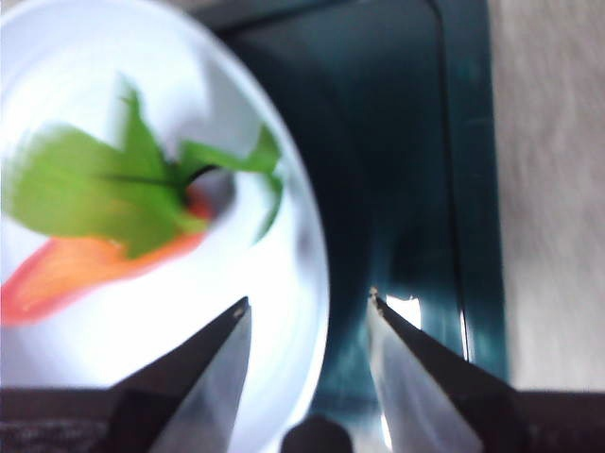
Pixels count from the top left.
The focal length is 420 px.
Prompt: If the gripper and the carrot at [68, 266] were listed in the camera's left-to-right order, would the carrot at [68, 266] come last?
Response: No.

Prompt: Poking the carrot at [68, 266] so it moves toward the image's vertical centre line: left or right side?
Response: Left.

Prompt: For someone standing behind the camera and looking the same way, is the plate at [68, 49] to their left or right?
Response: Left.

